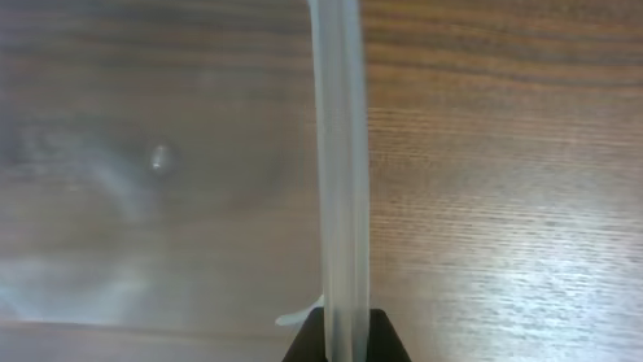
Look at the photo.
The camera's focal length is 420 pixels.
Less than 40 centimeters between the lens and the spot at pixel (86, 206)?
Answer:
Yes
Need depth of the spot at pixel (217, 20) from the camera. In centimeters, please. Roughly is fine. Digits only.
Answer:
20
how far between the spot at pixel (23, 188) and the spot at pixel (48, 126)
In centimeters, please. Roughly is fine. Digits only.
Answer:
3
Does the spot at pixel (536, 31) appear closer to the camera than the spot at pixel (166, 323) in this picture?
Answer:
Yes
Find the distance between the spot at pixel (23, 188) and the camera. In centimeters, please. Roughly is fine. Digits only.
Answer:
20
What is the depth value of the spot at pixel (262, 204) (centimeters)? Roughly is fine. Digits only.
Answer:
20
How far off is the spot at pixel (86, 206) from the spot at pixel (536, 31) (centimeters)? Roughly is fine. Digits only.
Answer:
22
